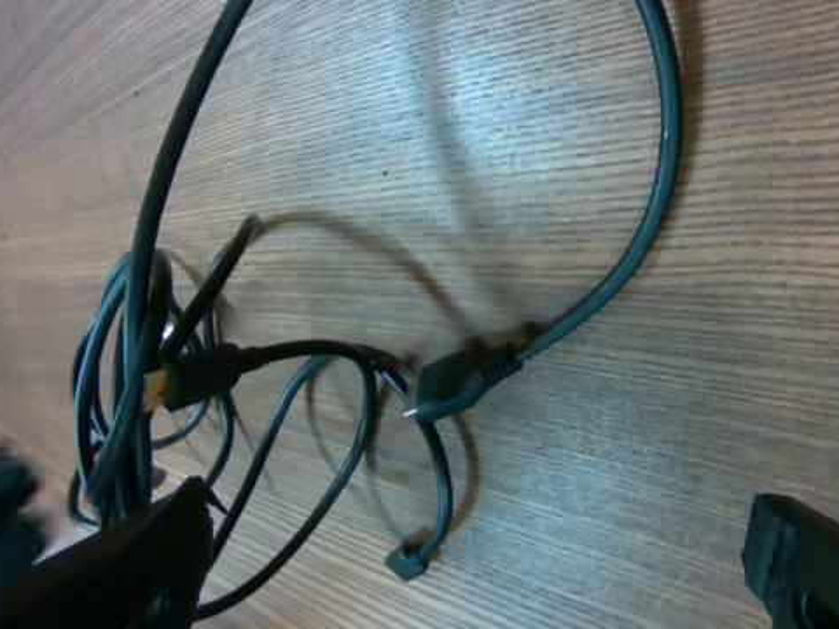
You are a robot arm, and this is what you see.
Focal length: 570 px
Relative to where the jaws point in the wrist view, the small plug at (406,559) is 0.14 meters down.
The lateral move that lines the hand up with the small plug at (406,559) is 0.04 meters to the left.
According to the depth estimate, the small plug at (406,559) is 0.26 meters from the camera.
